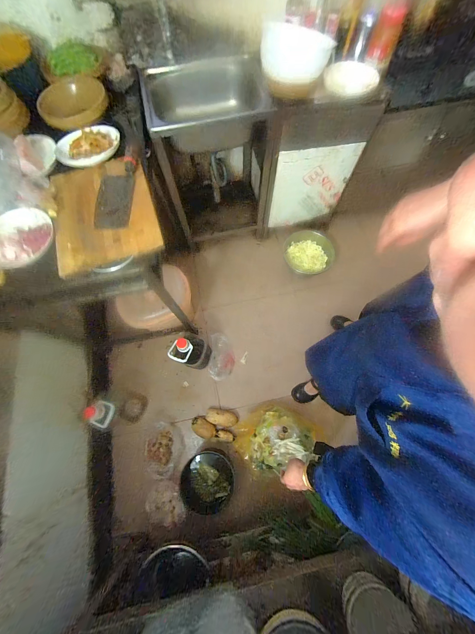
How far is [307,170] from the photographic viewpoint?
3.757 ft

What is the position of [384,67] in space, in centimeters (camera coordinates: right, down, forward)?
(60.4, -102.3, 90.5)

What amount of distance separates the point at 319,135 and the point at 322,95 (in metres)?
0.159

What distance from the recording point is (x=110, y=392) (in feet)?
3.867

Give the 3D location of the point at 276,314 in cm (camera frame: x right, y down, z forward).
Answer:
(26.6, -1.8, 149.6)

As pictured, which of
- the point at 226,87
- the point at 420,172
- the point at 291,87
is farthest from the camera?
the point at 420,172

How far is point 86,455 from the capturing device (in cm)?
101.8

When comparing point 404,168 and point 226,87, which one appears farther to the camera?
point 404,168

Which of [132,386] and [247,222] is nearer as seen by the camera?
[132,386]

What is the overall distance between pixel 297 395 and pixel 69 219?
1.248 metres

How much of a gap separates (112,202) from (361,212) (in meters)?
1.502

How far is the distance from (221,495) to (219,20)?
80.88 inches

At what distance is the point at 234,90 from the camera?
3.470 feet

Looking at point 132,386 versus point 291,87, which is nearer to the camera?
point 291,87

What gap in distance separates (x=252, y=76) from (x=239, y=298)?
3.546 feet

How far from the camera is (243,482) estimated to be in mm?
1086

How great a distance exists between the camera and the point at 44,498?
32.17 inches

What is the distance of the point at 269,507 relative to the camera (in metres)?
1.000

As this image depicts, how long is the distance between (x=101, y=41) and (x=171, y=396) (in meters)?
1.573

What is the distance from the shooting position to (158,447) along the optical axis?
114.5 centimetres

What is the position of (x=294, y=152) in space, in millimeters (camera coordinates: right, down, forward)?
(271, -782, 1048)

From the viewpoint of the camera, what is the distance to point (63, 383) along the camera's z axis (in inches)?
42.50

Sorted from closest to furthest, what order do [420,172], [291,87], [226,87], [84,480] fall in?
[291,87], [84,480], [226,87], [420,172]
